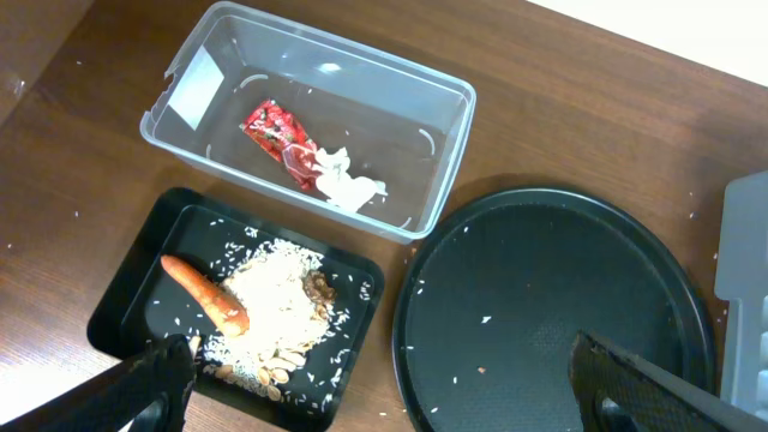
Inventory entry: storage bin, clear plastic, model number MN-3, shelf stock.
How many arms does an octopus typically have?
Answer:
Eight arms
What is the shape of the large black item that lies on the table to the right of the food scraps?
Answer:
It is round.
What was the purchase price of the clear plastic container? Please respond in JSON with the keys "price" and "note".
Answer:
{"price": null, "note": "The price cannot be determined from the photo."}
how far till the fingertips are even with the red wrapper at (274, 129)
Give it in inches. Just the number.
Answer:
16.5
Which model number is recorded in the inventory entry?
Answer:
MN-3
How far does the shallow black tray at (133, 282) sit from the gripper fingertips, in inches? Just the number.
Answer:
17.3
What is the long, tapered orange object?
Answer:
A carrot
